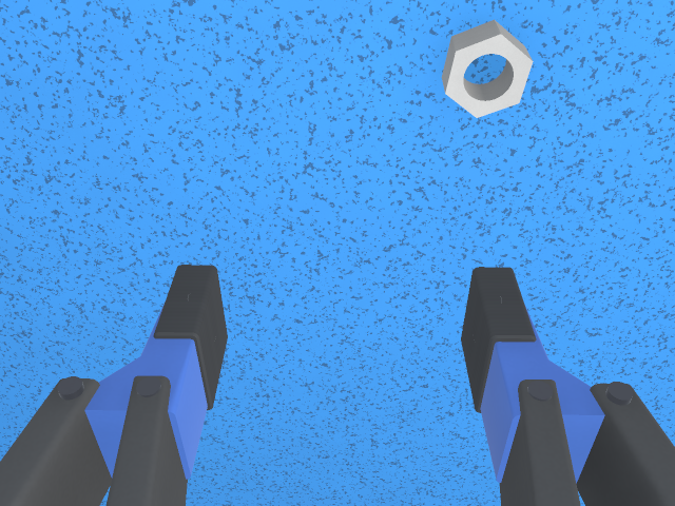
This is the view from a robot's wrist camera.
I'd like the distance from the camera to the nut at (493, 90). [cm]
32 cm

Judge whether the spot at (487, 164) lies more than 30 cm away from the camera. True or false?
true

Length of the straight line joining the spot at (162, 241) and the nut at (493, 90) (cm)?
23 cm

For this image, is the spot at (297, 257) less than 30 cm away from the camera? True or false?
false

Q: distance between the spot at (29, 124) and the spot at (506, 86) (cm)?
27 cm

Q: distance between the spot at (68, 96) and the spot at (487, 164) (cm)?
24 cm

Depth ordering question: the spot at (506, 86) in front of the spot at (240, 447) relative to the camera? True or false?
true

The spot at (68, 96) is how far from the camera (cm)?
34 cm

